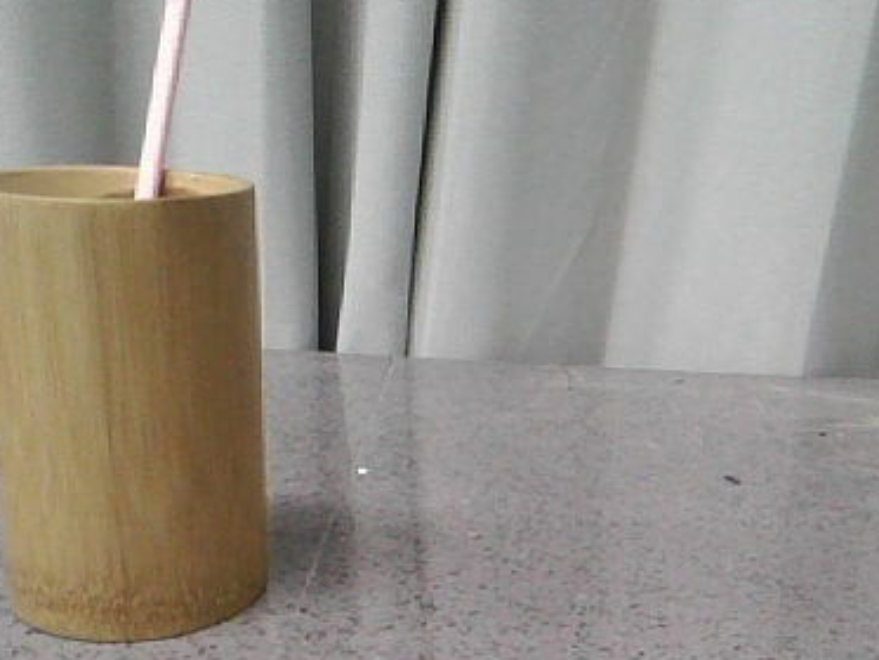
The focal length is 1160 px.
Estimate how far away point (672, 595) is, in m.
0.40
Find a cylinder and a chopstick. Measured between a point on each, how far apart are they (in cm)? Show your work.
Cylinder: at (119, 401), depth ≈ 31.7 cm
Chopstick: at (168, 78), depth ≈ 34.8 cm
Offset across the image ≈ 9.9 cm
Depth offset = 34.8 - 31.7 = 3.1 cm
Total distance = sqrt(offset across the image^2 + depth offset^2) = sqrt(9.9^2 + 3.1^2) = 10.4 cm
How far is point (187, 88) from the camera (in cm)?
64.2
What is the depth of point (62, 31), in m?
0.64
